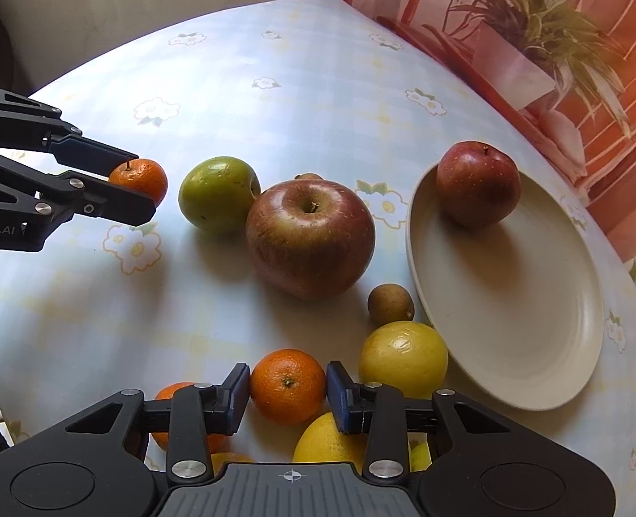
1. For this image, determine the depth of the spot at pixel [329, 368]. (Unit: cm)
13.0 centimeters
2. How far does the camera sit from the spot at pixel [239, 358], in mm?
172 millimeters
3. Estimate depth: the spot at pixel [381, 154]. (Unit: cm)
25.9 centimeters
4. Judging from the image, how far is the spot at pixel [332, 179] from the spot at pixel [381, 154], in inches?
2.1 inches
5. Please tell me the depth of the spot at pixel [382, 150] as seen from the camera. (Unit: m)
0.262 meters
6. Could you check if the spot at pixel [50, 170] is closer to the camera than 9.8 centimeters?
nope
